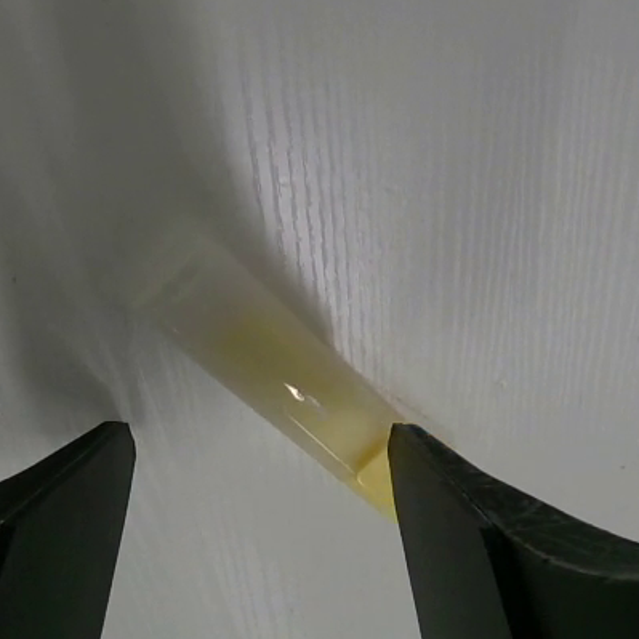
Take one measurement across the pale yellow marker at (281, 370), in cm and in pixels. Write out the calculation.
Physical span ≈ 2.3 cm
Edges: (250, 405), (312, 336)
Span in pixels = √((312 - 250)² + (405 - 336)²) = 93 px
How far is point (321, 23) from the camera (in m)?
0.12
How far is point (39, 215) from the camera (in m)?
0.12
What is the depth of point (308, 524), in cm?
19.3
